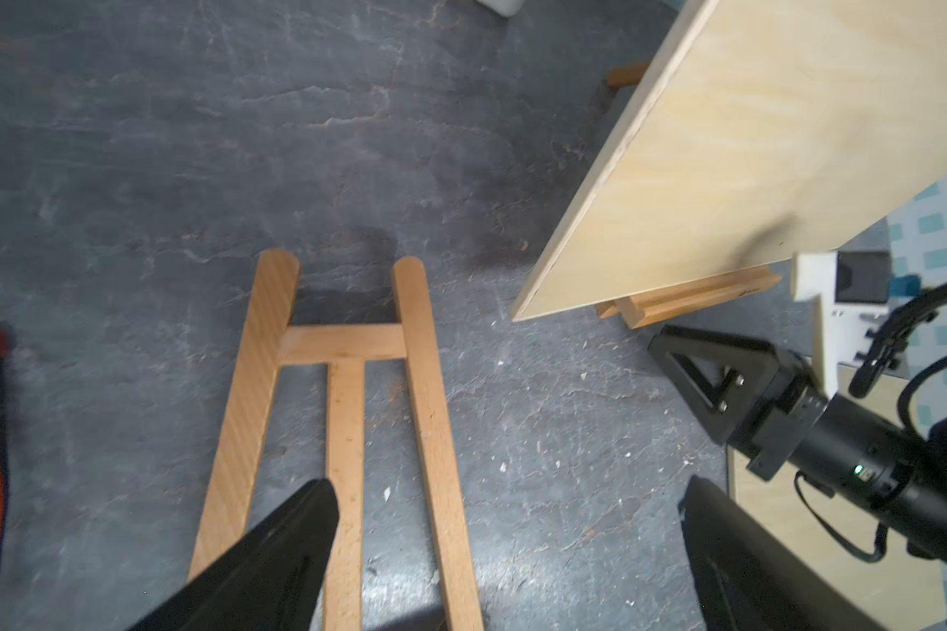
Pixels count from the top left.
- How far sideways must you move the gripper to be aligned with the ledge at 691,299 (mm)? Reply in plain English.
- The lateral shift required before the jaws line up with the ledge at 691,299 is 145 millimetres right.
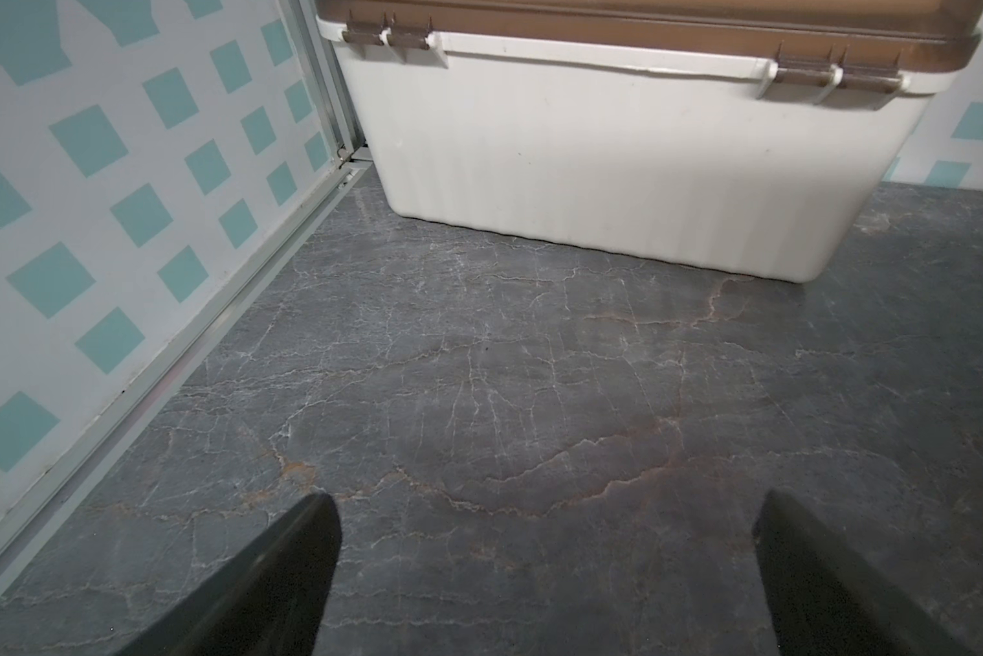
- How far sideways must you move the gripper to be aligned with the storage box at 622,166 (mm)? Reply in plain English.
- The lateral shift required before the jaws line up with the storage box at 622,166 is 45 millimetres right.
